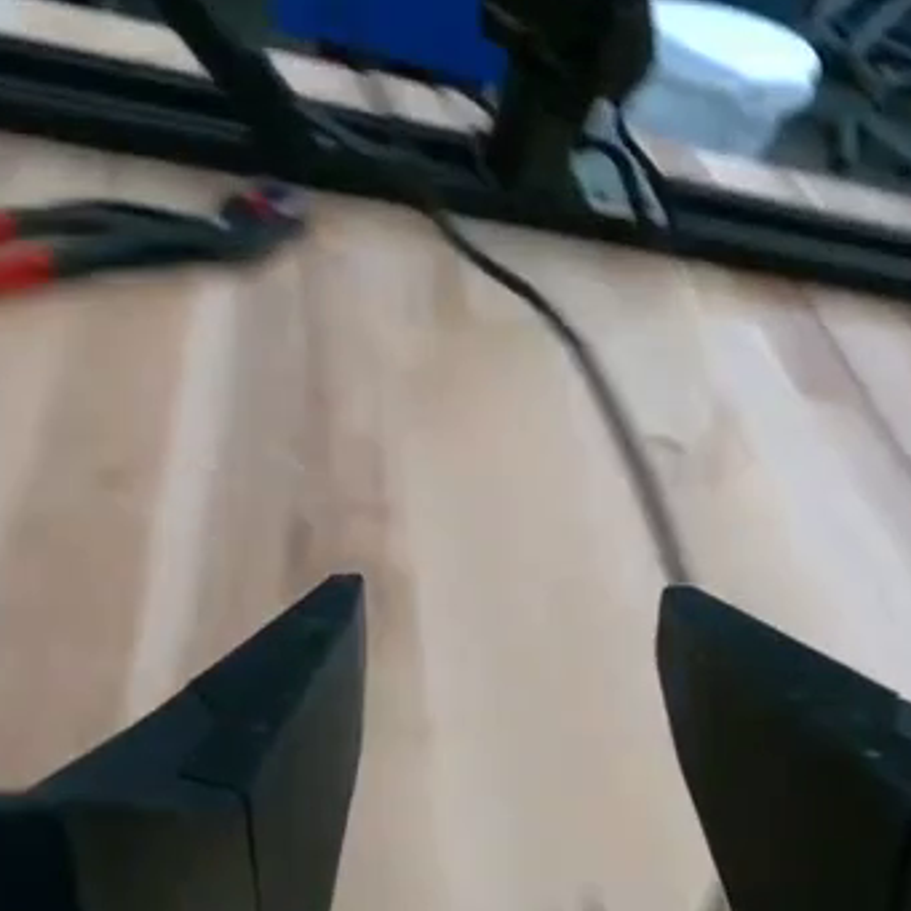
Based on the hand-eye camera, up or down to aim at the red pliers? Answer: Up
